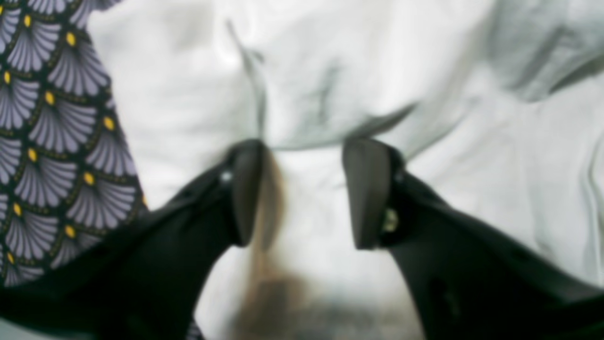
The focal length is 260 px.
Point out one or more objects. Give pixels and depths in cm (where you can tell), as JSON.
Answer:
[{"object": "patterned tablecloth", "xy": [52, 142], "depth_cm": 11.5}, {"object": "T-shirt", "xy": [330, 71]}]

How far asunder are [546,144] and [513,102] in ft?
0.12

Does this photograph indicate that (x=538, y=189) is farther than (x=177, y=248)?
Yes

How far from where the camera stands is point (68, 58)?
11.0cm

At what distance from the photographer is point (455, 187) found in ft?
0.37

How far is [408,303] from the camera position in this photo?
127mm

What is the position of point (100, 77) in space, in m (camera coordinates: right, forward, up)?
(-0.092, 0.113, 0.042)

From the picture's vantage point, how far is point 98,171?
0.388ft

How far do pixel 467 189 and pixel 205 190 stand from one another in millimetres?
107

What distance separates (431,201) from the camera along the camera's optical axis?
7.5 cm

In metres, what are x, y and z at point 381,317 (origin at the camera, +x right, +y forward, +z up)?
(0.037, 0.128, -0.073)

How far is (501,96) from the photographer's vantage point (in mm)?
108

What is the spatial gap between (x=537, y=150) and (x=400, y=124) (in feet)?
0.25

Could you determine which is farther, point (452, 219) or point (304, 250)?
point (304, 250)

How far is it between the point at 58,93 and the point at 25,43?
0.02 m

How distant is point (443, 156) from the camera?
110 mm

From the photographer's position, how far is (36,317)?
4.1 cm
